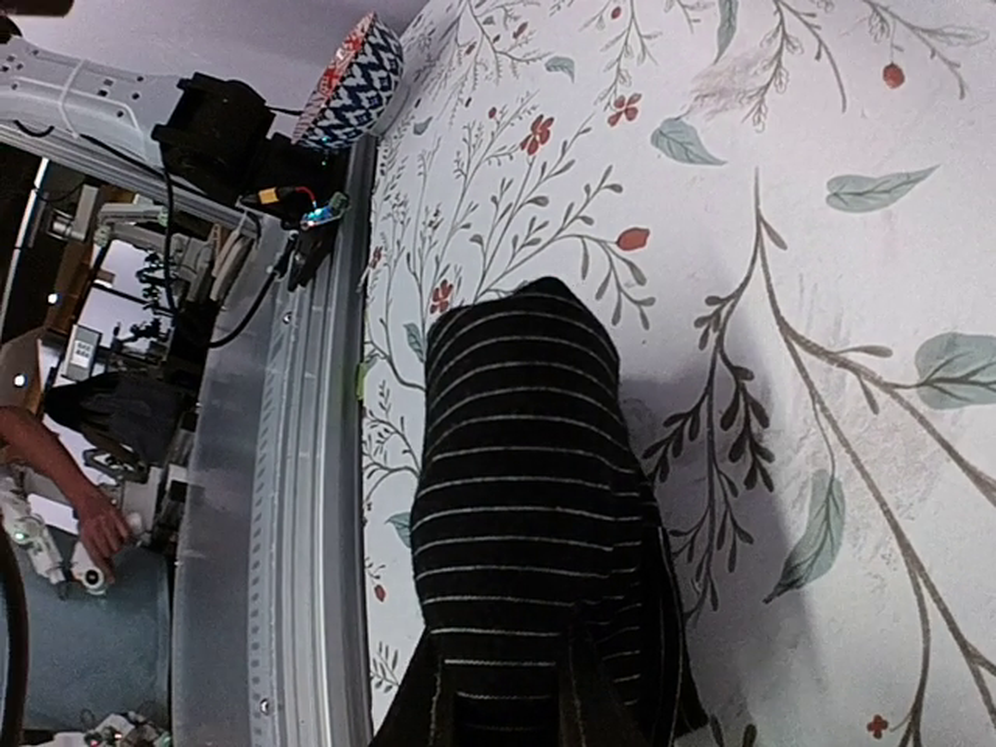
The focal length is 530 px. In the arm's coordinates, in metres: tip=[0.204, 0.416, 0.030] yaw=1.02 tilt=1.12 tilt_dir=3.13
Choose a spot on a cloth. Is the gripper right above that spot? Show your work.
Cloth: pixel (540, 556)
Going straight down, the gripper lands at: (508, 641)
Gap right in the image ~ 0.022 m
Gap up in the image ~ 0.015 m
Image right, in the arm's axes = (cos(yaw), sin(yaw)) = (cos(1.02), sin(1.02)) = (0.523, 0.852)
Image up, in the arm's axes = (-sin(yaw), cos(yaw)) = (-0.852, 0.523)
Move = gap right * image right + gap up * image up = 0.022 * (0.523, 0.852) + 0.015 * (-0.852, 0.523) = (-0.001, 0.027) m
New position = tip + move = (0.204, 0.416) + (-0.001, 0.027) = (0.203, 0.443) m
Length of the move = sqrt((-0.001)**2 + 0.027**2) = 0.027 m
Lined up (within 0.02 m)? 0.027 >= 0.02, so no
